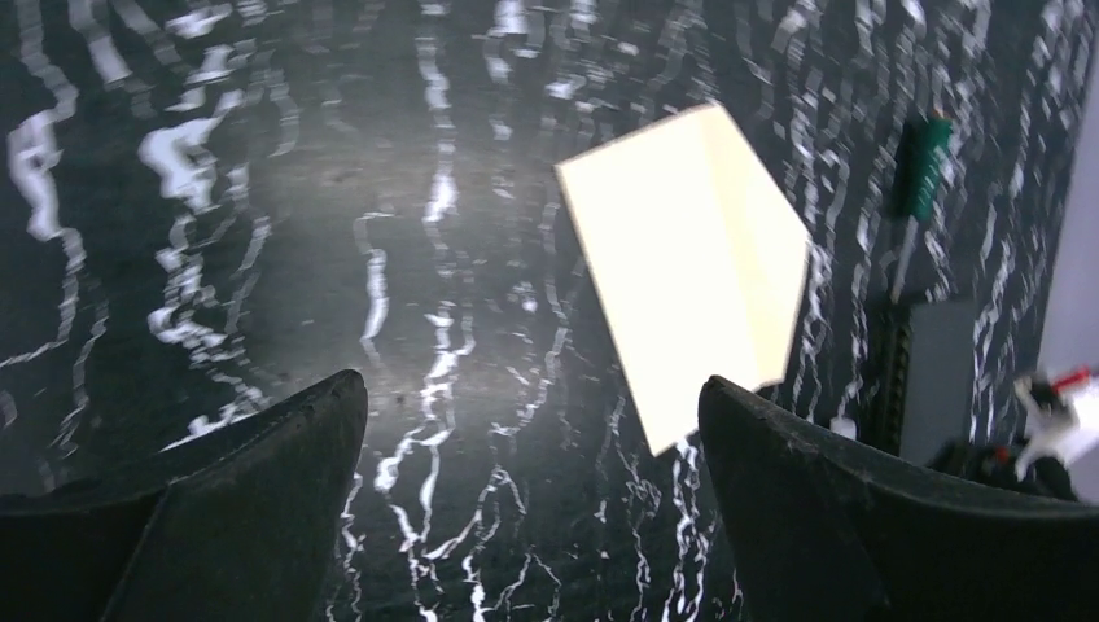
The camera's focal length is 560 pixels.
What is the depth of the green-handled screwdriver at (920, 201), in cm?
47.7
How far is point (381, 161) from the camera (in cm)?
29.7
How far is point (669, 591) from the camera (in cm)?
44.3
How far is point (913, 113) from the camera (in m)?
0.480
